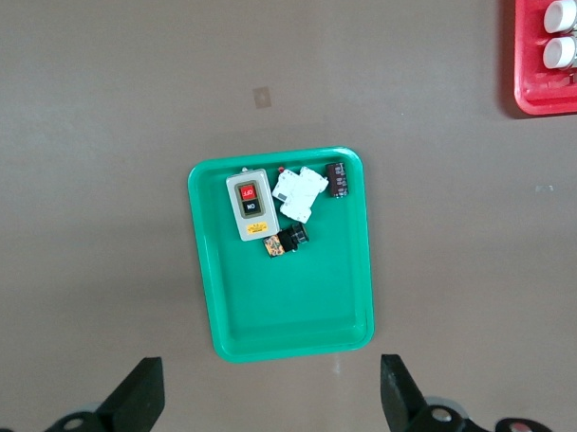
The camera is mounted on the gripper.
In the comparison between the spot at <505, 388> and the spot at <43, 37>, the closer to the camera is the spot at <43, 37>.
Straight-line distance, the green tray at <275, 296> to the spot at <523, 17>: fifty-six centimetres.
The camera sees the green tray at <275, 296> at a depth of sixty-one centimetres.
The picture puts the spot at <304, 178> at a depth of fifty-five centimetres.
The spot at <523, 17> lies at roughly fifty-three centimetres from the camera.
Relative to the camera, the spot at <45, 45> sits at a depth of fifty-four centimetres.
